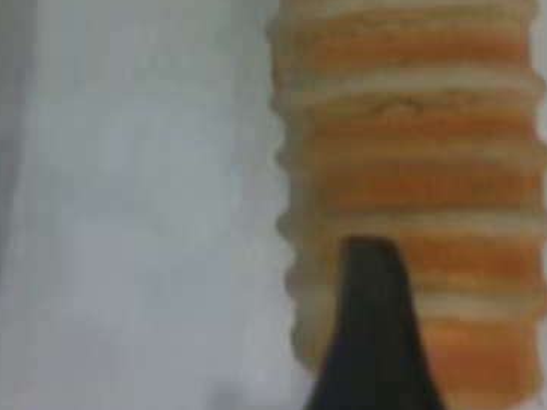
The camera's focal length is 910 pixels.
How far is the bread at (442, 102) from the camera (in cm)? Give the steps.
Actual size: about 6.3 cm
Edge pixels: (279, 113), (541, 97)
Apparent size = sqrt((541 - 279)^2 + (113 - 97)^2) = 262 px
Distance from the camera = focal length * actual size / apparent size = 910 * 6.3 / 262 = 21.9 cm
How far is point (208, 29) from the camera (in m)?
0.255
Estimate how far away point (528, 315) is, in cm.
20.1
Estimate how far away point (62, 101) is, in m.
0.253
